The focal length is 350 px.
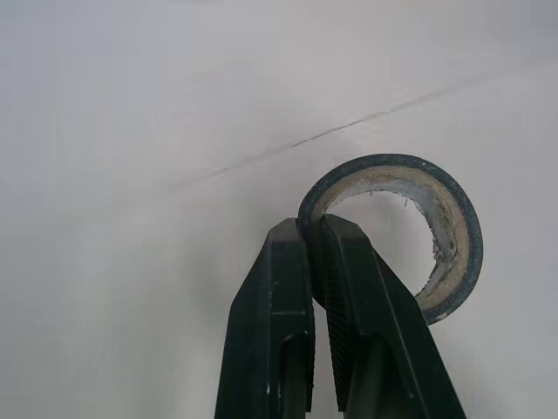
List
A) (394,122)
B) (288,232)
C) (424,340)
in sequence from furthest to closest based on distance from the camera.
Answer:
(394,122) → (288,232) → (424,340)

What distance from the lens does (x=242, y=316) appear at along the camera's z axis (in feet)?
0.210

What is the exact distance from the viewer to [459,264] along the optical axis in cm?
8.6

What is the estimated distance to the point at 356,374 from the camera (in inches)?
2.44

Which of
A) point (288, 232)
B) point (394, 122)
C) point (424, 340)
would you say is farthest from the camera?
point (394, 122)

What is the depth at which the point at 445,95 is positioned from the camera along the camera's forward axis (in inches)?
7.98

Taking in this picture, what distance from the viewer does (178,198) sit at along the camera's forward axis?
186mm

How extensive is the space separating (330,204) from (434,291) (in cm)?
3.5

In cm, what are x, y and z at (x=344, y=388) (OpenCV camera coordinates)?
(1.3, 3.4, 6.5)

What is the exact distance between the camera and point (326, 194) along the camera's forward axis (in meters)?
0.093

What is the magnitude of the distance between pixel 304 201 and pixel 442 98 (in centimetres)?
15.4

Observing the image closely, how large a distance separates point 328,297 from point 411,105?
16.5 cm

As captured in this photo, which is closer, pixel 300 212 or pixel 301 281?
pixel 301 281

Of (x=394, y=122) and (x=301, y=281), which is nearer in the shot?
(x=301, y=281)

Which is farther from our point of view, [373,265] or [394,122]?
[394,122]

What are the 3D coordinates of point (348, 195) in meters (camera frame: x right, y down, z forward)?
(0.020, -0.005, 0.100)

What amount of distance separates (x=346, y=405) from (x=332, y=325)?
16 mm

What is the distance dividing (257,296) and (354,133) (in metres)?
0.152

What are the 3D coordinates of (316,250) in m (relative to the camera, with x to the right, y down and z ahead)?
(0.010, 0.010, 0.090)

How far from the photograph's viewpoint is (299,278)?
6.7cm

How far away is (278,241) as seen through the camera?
0.076 m

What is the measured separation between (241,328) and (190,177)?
0.144 metres

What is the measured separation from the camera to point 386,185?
96 mm
